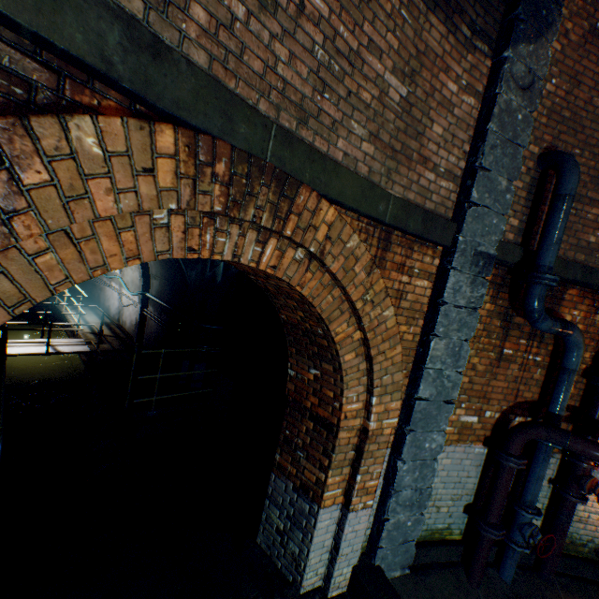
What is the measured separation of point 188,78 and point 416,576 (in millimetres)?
5766

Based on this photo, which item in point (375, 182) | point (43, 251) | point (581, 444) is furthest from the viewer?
point (581, 444)

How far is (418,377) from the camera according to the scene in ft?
11.5

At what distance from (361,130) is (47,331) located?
44.6 feet

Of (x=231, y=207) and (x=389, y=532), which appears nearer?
(x=231, y=207)

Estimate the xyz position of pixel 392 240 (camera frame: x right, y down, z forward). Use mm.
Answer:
(964, -615, 3100)

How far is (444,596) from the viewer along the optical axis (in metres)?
3.89

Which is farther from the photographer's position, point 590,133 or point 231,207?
point 590,133

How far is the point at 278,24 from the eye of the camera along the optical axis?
1.92 meters

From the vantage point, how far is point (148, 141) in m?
1.39

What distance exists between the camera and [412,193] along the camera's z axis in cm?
312

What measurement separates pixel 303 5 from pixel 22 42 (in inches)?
67.7

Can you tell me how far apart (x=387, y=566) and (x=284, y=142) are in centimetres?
492

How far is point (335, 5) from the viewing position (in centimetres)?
217

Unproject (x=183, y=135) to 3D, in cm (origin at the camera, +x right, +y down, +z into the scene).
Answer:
(-58, -82, 150)

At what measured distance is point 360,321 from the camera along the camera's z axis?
2.96m

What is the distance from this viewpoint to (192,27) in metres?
1.56

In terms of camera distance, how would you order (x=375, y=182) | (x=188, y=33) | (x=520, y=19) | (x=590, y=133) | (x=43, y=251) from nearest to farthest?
(x=43, y=251)
(x=188, y=33)
(x=375, y=182)
(x=520, y=19)
(x=590, y=133)

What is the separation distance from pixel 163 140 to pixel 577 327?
498 cm

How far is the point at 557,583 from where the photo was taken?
14.3ft

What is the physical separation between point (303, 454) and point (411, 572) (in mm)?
2289

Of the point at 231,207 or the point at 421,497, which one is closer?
the point at 231,207

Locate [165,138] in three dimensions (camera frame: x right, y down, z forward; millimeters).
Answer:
(-648, -774, 1444)
